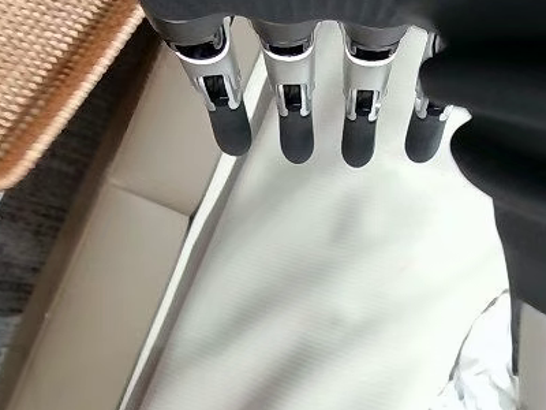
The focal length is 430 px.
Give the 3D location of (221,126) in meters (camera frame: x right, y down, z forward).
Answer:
(-0.019, -0.029, 0.164)

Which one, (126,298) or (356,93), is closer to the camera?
(356,93)

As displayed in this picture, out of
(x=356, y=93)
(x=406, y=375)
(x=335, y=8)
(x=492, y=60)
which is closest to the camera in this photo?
(x=492, y=60)

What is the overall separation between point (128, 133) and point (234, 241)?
14.2 centimetres

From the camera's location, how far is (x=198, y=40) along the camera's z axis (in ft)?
0.40

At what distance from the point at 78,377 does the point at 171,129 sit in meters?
0.23

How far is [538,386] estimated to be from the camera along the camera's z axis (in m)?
0.07

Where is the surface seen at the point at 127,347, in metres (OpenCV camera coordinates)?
(-0.125, 0.123, 0.373)

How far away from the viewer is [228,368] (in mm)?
335

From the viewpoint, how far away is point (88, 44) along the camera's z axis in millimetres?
436

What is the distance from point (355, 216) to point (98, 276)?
22.5cm

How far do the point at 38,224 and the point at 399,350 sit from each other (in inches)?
17.15

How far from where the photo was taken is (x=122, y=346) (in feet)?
1.22

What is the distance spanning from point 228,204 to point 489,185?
0.35 meters

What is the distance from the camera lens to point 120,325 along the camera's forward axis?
374 millimetres

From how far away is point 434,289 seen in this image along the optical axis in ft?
1.14

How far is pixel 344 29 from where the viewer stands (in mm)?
131

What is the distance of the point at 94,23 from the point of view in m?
0.45

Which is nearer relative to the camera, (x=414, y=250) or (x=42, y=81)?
(x=414, y=250)

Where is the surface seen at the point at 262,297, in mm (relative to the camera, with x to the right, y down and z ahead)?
(-8, 76, 346)

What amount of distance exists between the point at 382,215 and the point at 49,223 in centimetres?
40.3

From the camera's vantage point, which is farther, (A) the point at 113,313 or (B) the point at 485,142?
(A) the point at 113,313

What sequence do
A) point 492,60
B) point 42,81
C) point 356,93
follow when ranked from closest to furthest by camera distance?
point 492,60
point 356,93
point 42,81
